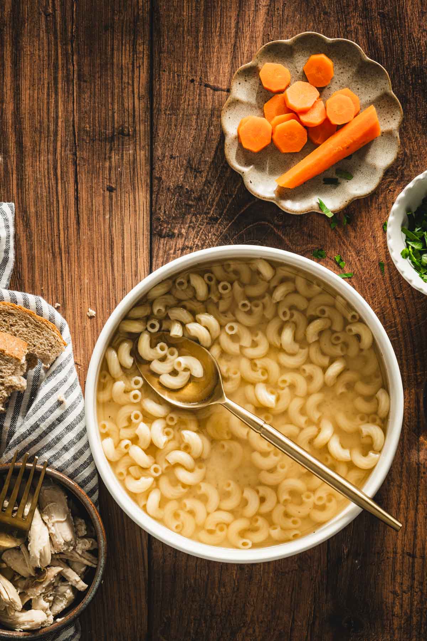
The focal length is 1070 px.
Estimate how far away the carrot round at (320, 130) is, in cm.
76.1
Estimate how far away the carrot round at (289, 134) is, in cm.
75.5
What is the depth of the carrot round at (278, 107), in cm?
76.0
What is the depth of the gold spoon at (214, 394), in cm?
73.2
